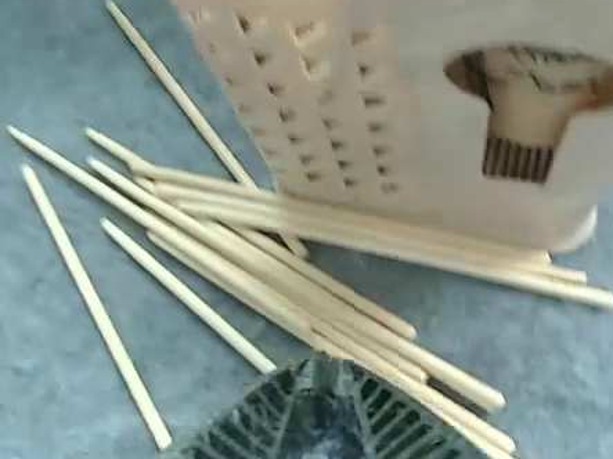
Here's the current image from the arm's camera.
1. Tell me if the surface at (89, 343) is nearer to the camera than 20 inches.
Yes
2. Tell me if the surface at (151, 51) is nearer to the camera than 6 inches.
No
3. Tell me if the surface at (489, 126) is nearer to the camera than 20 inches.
Yes
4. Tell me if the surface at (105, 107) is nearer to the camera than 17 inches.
Yes
